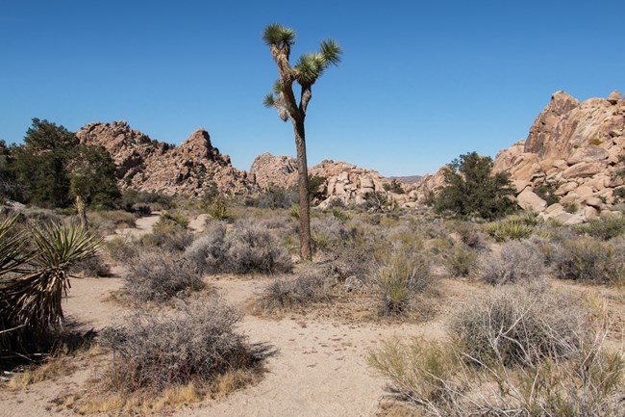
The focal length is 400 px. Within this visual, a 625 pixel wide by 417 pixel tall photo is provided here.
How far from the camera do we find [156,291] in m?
8.68

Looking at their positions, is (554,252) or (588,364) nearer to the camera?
(588,364)

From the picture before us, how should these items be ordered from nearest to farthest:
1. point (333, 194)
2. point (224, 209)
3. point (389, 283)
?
point (389, 283) → point (224, 209) → point (333, 194)

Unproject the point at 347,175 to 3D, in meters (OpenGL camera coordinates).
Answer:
(4.92, 4.58, -56.22)

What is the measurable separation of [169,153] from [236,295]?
7442 centimetres

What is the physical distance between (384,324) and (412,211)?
34474mm

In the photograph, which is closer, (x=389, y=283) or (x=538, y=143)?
(x=389, y=283)

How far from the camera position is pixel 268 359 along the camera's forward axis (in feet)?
19.7

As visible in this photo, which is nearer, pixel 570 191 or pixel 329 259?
pixel 329 259

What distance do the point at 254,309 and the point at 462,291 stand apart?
4.92 m

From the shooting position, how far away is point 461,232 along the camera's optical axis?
17.3 metres

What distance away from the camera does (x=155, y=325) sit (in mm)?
5168

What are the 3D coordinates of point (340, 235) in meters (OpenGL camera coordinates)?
(1.07, -1.02, -15.20)

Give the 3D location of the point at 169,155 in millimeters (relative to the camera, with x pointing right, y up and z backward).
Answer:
(-27483, 10179, -77250)

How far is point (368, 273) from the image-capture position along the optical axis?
10047mm

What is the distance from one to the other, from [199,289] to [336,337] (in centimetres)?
404

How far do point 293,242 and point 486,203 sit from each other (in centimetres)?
1689

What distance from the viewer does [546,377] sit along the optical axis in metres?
3.03

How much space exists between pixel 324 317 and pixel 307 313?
16.3 inches

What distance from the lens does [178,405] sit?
4531 mm

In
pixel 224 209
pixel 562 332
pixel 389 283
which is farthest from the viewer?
pixel 224 209

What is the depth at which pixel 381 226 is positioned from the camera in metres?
20.7

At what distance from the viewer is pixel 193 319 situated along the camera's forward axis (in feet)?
17.3
